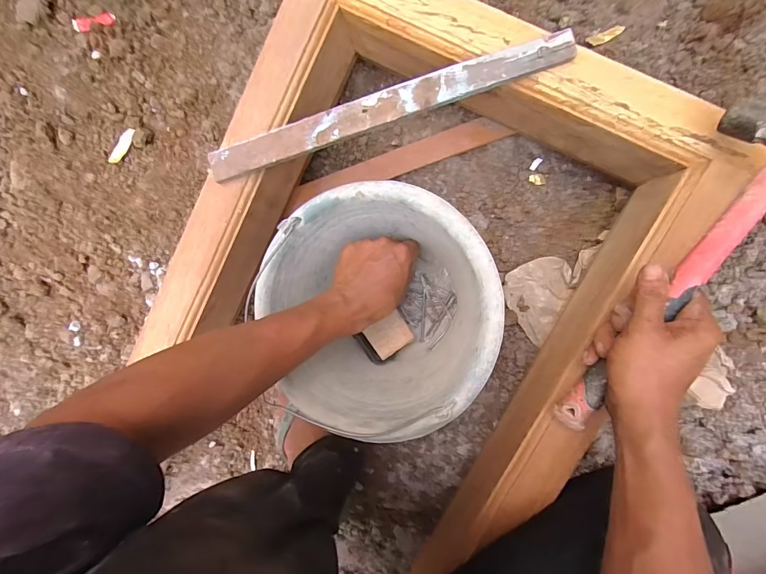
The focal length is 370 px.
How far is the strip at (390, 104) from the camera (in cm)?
37.9
